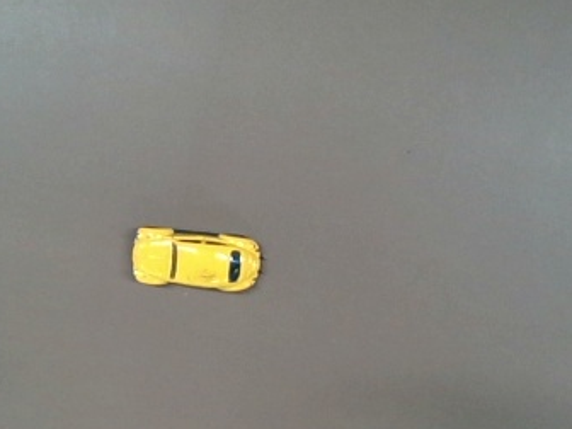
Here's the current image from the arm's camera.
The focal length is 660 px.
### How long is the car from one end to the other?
10.9 centimetres

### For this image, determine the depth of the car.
53.9 centimetres

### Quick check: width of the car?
4.5 centimetres

